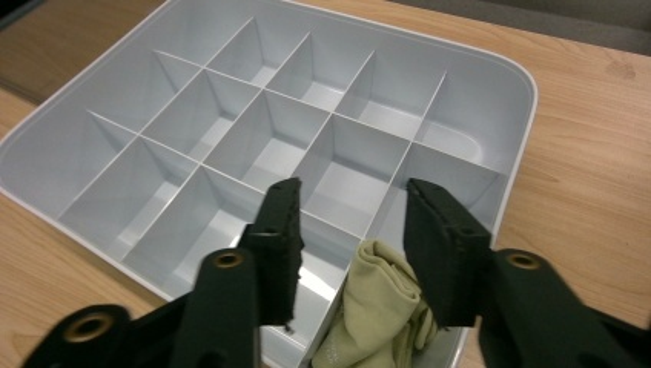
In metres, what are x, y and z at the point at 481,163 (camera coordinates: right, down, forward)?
(0.129, -0.017, 0.275)

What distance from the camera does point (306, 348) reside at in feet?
0.56

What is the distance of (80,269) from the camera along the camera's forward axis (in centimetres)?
25.9

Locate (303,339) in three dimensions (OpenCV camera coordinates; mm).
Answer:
(-14, 102, 218)

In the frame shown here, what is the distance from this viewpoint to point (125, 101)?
294 mm

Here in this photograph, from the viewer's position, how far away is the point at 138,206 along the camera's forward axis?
27.6cm

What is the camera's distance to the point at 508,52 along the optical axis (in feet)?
1.12

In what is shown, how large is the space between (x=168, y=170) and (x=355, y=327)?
0.20 metres

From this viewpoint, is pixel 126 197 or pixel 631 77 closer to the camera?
pixel 126 197

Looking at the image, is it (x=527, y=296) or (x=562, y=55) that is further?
(x=562, y=55)

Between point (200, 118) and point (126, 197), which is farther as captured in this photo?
point (200, 118)

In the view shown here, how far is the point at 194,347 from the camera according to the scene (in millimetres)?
50

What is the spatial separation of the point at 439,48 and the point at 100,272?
0.31 m

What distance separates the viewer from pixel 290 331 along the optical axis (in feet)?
0.73

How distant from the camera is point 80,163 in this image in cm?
27.6

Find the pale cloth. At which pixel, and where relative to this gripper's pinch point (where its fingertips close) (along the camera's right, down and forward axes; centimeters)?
(384, 305), offset (2.3, 5.9, 6.6)

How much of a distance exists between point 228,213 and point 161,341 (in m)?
0.21

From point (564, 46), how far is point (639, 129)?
113mm
